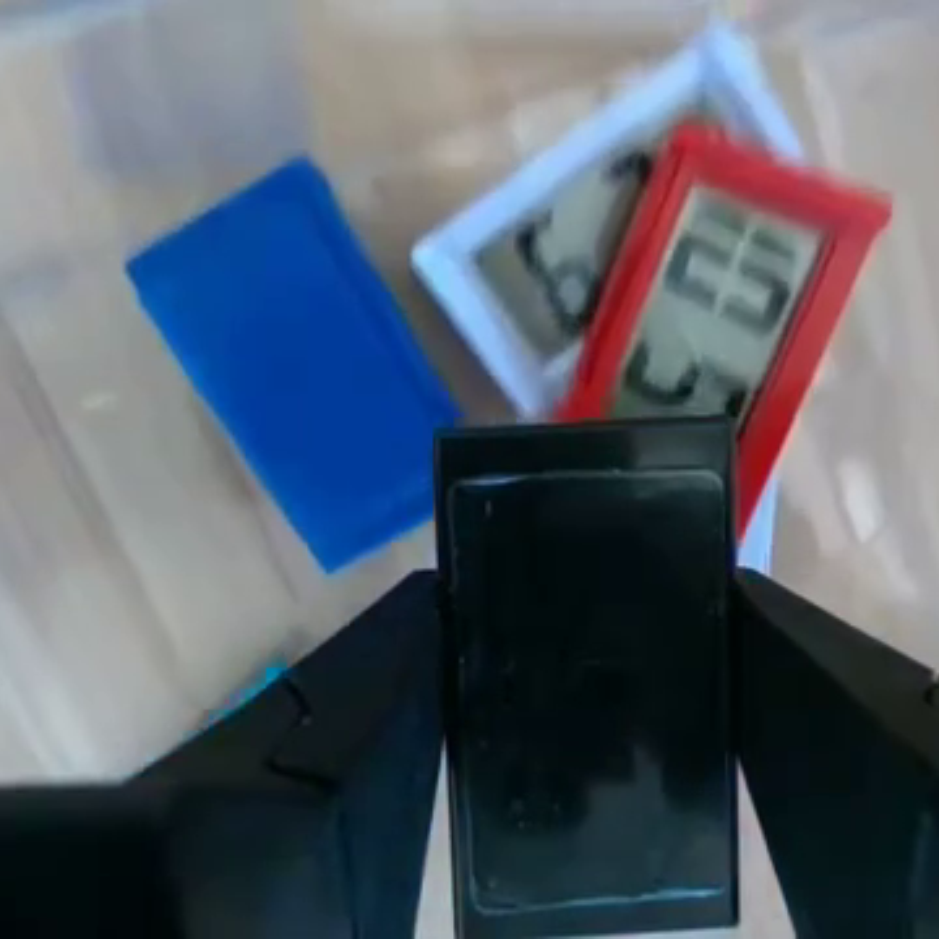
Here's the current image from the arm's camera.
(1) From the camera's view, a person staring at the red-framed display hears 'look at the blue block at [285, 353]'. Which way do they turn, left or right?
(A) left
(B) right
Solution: (A)
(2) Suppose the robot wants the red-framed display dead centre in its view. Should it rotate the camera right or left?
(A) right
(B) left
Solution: (A)
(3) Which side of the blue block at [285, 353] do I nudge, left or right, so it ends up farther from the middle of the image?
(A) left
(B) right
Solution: (B)
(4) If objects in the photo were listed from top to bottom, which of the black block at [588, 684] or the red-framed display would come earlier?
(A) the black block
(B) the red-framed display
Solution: (B)
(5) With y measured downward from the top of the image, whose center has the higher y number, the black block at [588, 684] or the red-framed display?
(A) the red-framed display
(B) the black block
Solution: (B)
